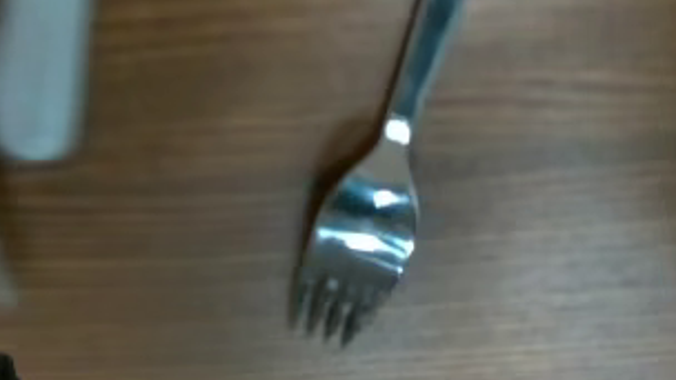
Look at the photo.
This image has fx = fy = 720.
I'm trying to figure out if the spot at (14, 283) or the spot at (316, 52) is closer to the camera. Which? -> The spot at (316, 52)
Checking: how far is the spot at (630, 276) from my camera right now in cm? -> 21.0cm
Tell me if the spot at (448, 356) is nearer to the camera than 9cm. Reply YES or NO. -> NO
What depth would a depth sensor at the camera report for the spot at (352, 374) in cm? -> 22.8cm
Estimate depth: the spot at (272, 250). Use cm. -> 21.1cm
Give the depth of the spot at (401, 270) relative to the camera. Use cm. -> 21.1cm
